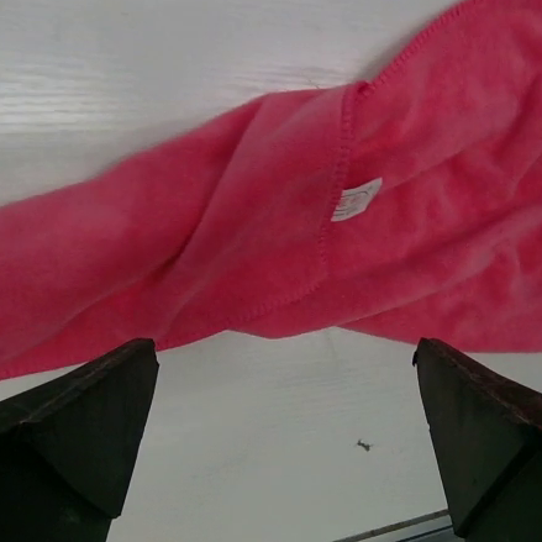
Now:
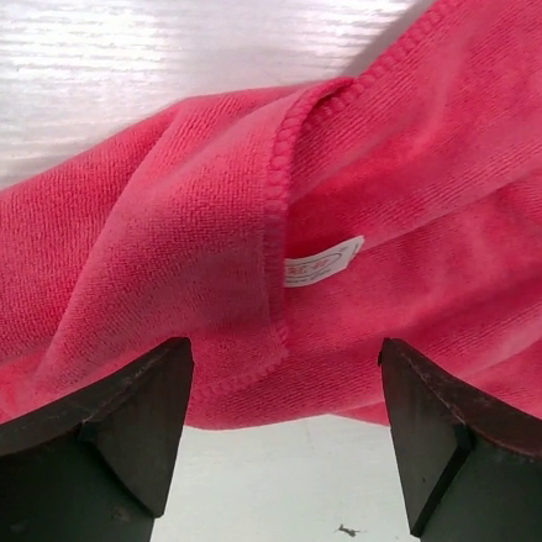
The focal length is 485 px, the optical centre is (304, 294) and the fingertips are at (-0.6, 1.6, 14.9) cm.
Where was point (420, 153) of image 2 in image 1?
[405, 134]
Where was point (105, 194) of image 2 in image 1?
[219, 151]
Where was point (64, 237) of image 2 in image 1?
[195, 178]
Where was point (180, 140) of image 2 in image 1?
[271, 115]
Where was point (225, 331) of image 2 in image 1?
[290, 254]
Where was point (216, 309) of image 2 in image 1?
[288, 234]
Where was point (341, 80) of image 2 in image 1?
[360, 83]
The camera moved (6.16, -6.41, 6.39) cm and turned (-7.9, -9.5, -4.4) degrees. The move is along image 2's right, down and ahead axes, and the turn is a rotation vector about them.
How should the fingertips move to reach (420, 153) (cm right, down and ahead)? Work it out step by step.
In image 1: (405, 134)
Lens distortion: small
With the camera's turn undone = (405, 134) rotated by (7.9, 9.5, 4.4) degrees = (518, 57)
Disparity in x = 518 - 420 = 98 px
Pixels from centre = 518 - 304 = 214 px
Depth = (focal length * move right - pixels from centre * move ahead) / disparity = (485 * 6.16 - 214 * 6.39) / 98 = (2987.6 - 1367.46) / 98 = 1620.14 / 98 = 16.5 cm
Right of the camera = (x - centre x) * depth / focal length = (420 - 304) * 16.5 / 485 = 3.9 cm
Down from the camera = (y - centre y) * depth / focal length = (153 - 294) * 16.5 / 485 = -4.8 cm
From the fingertips = (right, down, depth) - fingertips = (3.9, -4.8, 16.5) - (-0.6, 1.6, 14.9) = (4.5, -6.4, 1.6) cm
Between the fingers? no
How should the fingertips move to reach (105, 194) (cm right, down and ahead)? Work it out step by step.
In image 1: (219, 151)
Lens distortion: small
With the camera's turn undone = (219, 151) rotated by (7.9, 9.5, 4.4) degrees = (312, 74)
Disparity in x = 312 - 105 = 207 px
Pixels from centre = 312 - 304 = 8 px
Depth = (focal length * move right - pixels from centre * move ahead) / disparity = (485 * 6.16 - 8 * 6.39) / 207 = (2987.6 - 51.12) / 207 = 2936.48 / 207 = 14.2 cm
Right of the camera = (x - centre x) * depth / focal length = (105 - 304) * 14.2 / 485 = -5.8 cm
Down from the camera = (y - centre y) * depth / focal length = (194 - 294) * 14.2 / 485 = -2.9 cm
From the fingertips = (right, down, depth) - fingertips = (-5.8, -2.9, 14.2) - (-0.6, 1.6, 14.9) = (-5.2, -4.5, -0.7) cm
Between the fingers? no
